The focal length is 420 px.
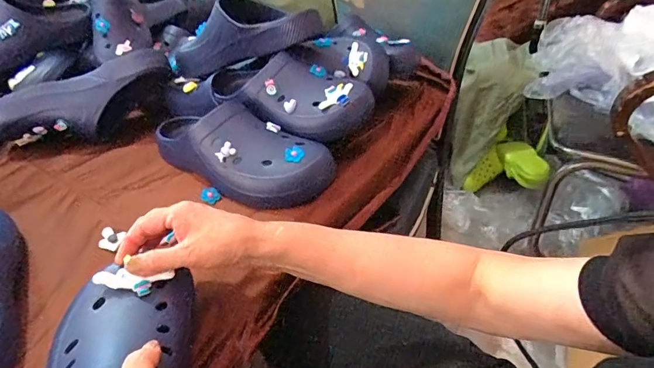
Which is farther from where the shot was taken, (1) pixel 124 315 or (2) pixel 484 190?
(2) pixel 484 190

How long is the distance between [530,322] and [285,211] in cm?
31.6

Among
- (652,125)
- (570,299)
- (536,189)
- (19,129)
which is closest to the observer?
(570,299)

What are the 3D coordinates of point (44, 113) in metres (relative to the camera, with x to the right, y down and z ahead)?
(-0.461, -0.114, 0.693)

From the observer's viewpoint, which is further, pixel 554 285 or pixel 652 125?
pixel 652 125

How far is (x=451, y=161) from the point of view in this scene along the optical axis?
147.1cm

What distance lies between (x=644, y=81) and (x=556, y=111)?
220 millimetres

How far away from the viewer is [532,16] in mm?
1781

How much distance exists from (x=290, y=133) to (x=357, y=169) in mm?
125

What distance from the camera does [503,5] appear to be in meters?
1.886

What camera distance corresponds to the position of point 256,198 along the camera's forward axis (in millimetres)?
555

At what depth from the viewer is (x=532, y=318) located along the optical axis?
327mm

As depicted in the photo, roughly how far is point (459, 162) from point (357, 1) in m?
0.753

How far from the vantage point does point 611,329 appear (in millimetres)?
279

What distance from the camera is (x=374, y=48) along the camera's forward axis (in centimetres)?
69.0

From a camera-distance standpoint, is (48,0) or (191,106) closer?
(191,106)

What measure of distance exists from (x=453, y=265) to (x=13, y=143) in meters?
0.739

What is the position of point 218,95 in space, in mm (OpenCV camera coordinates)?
(-177, -144, 690)

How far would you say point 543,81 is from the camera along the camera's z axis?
1.188m

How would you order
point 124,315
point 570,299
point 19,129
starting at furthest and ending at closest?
1. point 19,129
2. point 124,315
3. point 570,299

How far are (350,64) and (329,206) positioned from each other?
24.7 centimetres

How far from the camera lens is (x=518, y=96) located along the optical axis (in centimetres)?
141.5

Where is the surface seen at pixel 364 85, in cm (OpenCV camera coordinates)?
(5.5, -14.6, 63.0)
